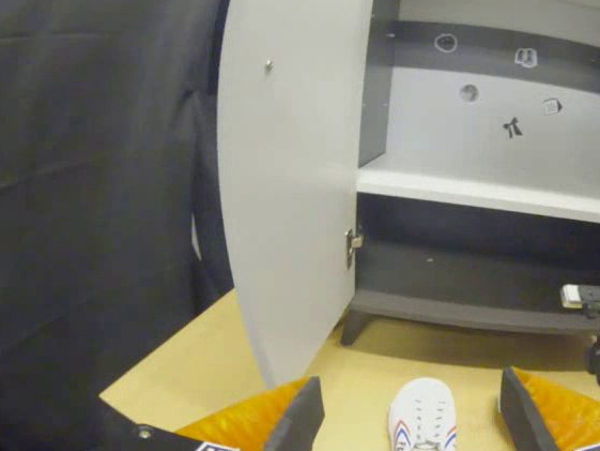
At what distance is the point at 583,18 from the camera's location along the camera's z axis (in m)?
0.366

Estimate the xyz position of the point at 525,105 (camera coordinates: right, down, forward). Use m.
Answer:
(0.402, -0.259, 0.494)

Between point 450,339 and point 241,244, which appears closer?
point 241,244

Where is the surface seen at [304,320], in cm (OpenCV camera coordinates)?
(0.0, 12.4, 38.3)

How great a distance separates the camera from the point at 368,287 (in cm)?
53.6

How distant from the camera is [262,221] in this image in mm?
281

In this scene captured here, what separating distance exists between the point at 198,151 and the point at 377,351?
0.714 meters

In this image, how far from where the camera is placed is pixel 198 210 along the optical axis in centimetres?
95.4

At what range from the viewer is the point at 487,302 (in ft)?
1.496

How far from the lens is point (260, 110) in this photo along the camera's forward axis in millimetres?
243

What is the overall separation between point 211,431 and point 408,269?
0.532 m

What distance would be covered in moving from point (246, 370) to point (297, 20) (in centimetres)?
56.3

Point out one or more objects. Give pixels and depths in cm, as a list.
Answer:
- open grey shoe cabinet (518, 93): 49.2 cm

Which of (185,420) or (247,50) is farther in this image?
(185,420)

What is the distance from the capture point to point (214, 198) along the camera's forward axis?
3.037 ft

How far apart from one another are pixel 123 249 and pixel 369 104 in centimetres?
87.1

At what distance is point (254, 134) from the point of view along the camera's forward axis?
0.245 meters

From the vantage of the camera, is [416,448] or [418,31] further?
[418,31]
